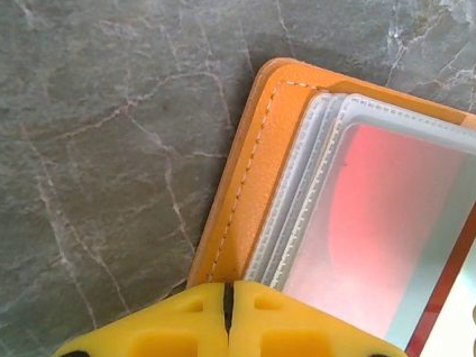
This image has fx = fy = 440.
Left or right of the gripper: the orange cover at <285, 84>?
From what I can see, right.
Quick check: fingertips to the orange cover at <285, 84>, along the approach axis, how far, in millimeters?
That'd be 8 mm.
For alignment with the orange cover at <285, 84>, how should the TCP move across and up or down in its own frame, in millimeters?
Move 10 mm to the right and 46 mm up.
